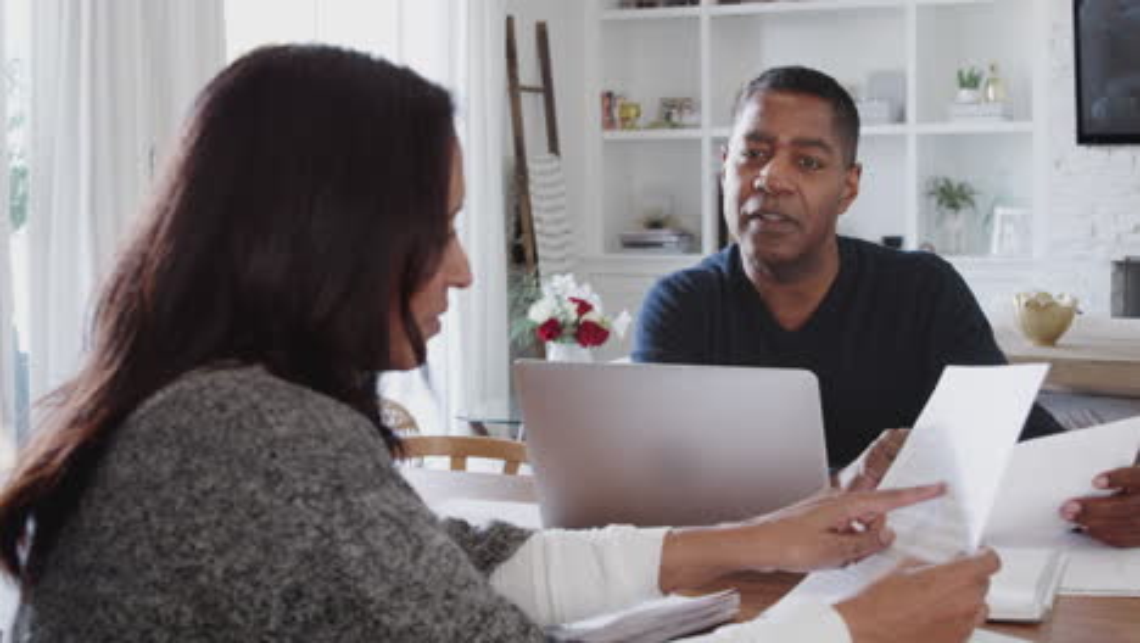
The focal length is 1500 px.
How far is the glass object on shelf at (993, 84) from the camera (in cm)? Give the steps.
Endpoints: (990, 61), (995, 102)
Actual size ≈ 15.2 cm
Apparent size = √((995 − 990)² + (102 − 61)²) = 41 px
Depth = focal length × actual size / apparent size = 1500 × 15.2 / 41 = 556.1 cm
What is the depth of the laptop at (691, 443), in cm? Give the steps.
Endpoints: (525, 443), (825, 443)
Actual size ≈ 32.8 cm
Apparent size = 825 − 525 = 300 px
Depth = focal length × actual size / apparent size = 1500 × 32.8 / 300 = 164.0 cm
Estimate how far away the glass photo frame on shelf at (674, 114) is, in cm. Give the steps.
Endpoints: (650, 123), (699, 123)
Actual size ≈ 19.5 cm
Apparent size = 699 − 650 = 49 px
Depth = focal length × actual size / apparent size = 1500 × 19.5 / 49 = 596.9 cm
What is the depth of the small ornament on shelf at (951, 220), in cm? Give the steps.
Endpoints: (951, 177), (951, 255)
Actual size ≈ 29.8 cm
Apparent size = 255 − 177 = 78 px
Depth = focal length × actual size / apparent size = 1500 × 29.8 / 78 = 573.1 cm
